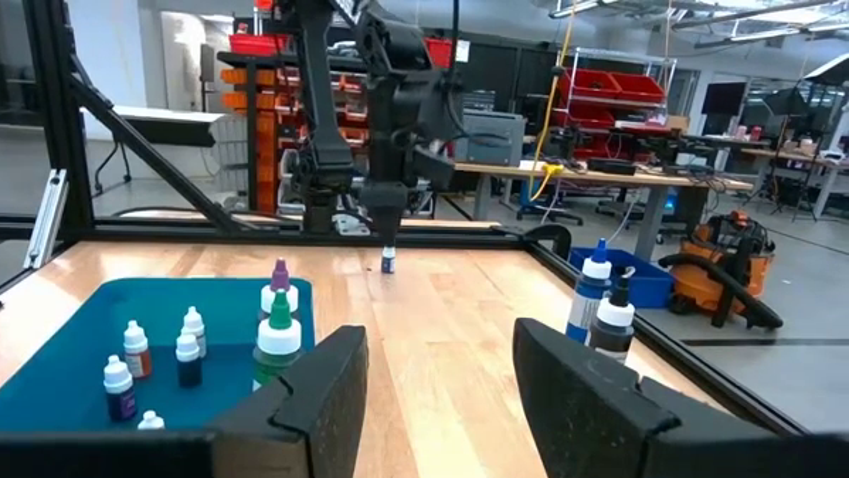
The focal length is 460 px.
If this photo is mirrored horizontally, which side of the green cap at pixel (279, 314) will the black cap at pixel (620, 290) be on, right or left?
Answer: left
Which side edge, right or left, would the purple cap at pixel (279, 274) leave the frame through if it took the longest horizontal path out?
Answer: right
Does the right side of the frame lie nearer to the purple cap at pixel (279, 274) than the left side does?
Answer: no
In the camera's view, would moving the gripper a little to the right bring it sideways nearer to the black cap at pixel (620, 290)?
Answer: yes
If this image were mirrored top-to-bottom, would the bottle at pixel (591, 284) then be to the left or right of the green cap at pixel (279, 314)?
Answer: right
